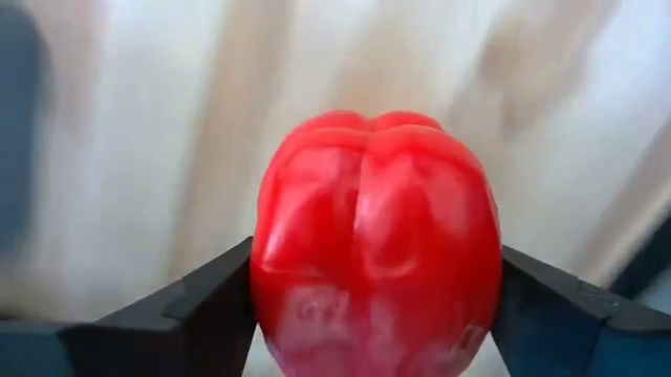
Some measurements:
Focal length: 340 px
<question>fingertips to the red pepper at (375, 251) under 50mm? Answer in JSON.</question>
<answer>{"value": true}</answer>
